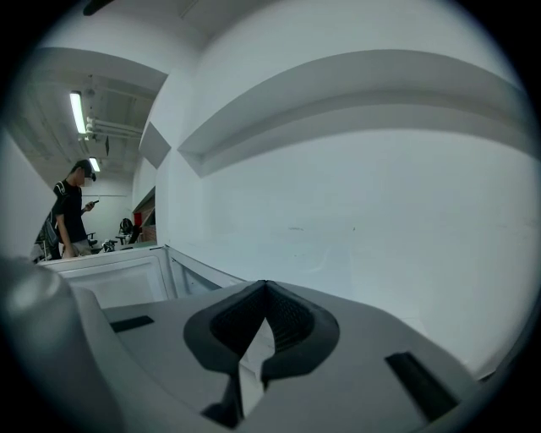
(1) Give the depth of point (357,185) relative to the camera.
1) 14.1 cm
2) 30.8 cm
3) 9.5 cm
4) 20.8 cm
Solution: 2
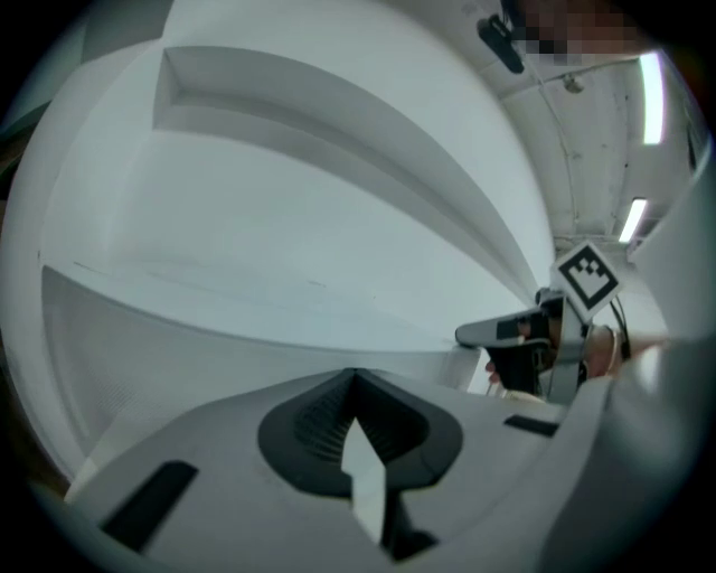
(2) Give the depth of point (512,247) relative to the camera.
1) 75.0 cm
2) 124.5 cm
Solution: 1
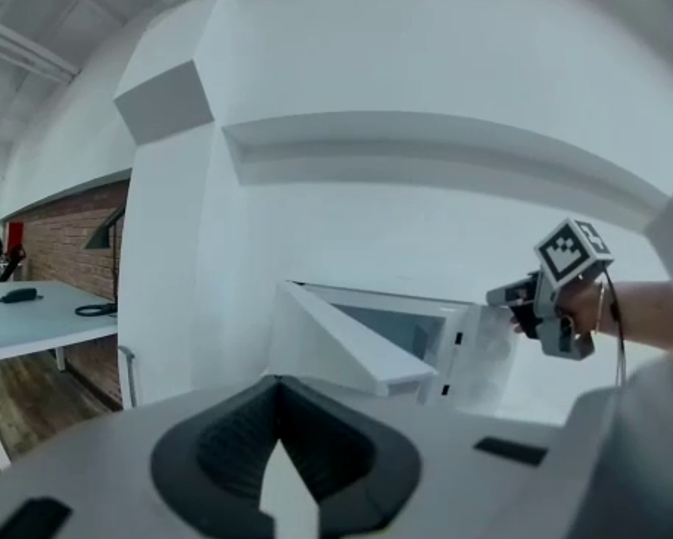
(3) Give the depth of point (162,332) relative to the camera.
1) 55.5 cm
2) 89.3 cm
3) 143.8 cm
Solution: 1
